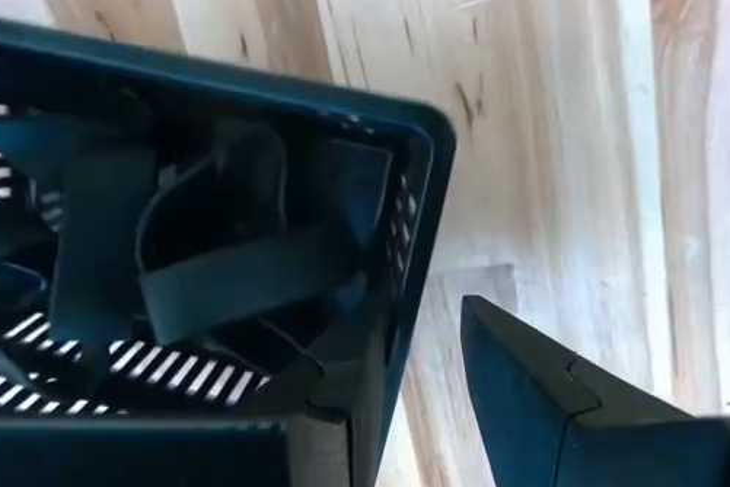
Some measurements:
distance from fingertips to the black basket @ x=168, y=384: 10 centimeters
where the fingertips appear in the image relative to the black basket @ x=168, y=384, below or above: above
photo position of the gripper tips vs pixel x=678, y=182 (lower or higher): lower
